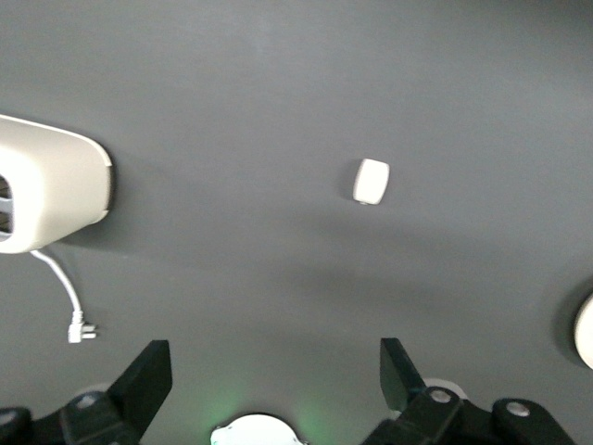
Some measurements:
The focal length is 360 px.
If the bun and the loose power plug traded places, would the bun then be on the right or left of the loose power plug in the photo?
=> Left
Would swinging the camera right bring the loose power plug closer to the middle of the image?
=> No
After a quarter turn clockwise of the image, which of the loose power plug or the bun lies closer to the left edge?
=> The loose power plug
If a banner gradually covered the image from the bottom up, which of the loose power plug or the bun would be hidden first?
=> The loose power plug
